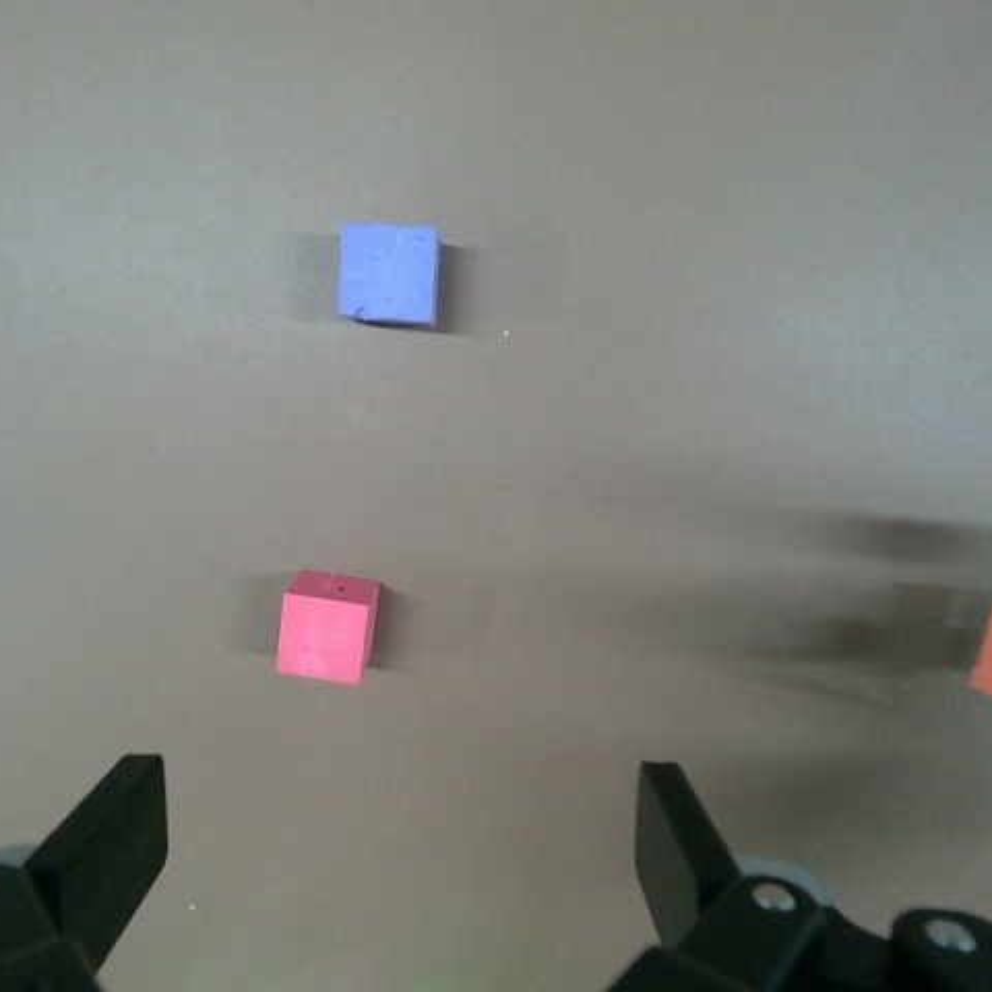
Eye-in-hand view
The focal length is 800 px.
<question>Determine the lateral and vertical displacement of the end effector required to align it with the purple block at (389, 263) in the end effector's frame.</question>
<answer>3.1 cm to the left; 18.5 cm up</answer>
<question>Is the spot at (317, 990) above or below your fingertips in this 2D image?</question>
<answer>Below</answer>
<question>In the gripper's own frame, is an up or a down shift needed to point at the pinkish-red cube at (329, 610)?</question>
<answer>Down</answer>
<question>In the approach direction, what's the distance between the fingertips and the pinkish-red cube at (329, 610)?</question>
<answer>About 38.4 cm</answer>
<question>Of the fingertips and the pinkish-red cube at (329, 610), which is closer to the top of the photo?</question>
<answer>The pinkish-red cube at (329, 610)</answer>
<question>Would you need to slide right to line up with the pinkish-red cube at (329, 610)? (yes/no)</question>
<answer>No</answer>
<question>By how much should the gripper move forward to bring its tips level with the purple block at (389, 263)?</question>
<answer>About 36.3 cm</answer>
